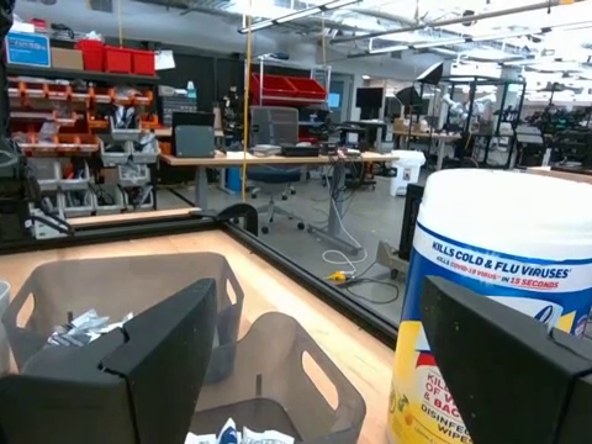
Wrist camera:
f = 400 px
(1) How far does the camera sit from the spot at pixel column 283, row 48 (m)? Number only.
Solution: 5.0
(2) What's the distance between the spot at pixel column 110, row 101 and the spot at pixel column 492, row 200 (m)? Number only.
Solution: 2.3
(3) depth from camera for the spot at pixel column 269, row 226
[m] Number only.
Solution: 3.4
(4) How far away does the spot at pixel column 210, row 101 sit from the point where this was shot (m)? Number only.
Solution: 4.2
